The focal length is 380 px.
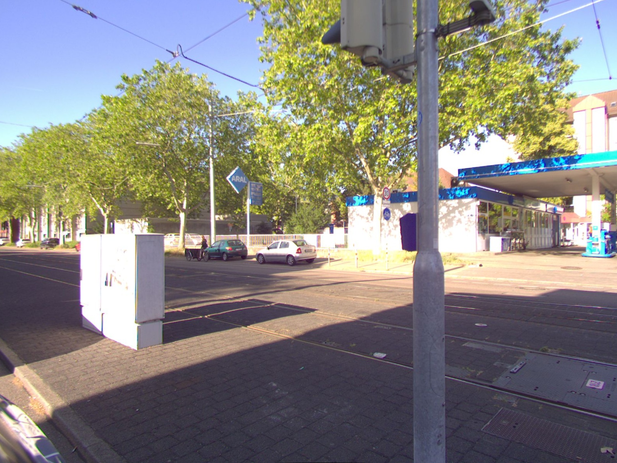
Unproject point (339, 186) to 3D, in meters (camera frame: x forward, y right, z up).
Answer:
(62.64, 5.22, 7.04)

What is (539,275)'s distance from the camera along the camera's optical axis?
13.9 m

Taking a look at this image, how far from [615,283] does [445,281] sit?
510 cm

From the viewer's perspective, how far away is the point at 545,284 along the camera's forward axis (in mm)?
12056

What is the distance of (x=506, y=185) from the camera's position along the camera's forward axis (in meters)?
25.2

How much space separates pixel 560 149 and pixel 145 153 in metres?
54.8

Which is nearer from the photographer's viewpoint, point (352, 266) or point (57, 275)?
point (57, 275)

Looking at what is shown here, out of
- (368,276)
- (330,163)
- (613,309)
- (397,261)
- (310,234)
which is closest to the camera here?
(613,309)

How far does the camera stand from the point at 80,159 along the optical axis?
130ft

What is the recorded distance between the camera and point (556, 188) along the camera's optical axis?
2684cm

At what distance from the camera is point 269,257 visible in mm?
22617

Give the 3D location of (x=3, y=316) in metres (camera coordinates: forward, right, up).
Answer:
(7.22, -5.51, -1.50)

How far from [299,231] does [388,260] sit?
1394 centimetres

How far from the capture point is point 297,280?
12.2 metres

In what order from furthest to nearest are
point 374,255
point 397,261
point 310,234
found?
point 310,234, point 374,255, point 397,261

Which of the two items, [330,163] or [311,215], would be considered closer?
[330,163]

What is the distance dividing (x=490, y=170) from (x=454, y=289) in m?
14.1

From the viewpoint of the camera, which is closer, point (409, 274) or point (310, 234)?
point (409, 274)

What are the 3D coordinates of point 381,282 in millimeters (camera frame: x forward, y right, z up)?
(11804, 2258, -1535)

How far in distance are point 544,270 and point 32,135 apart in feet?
197

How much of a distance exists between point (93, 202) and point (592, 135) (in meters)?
61.4

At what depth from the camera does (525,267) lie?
16.5m

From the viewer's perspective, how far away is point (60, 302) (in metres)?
8.52
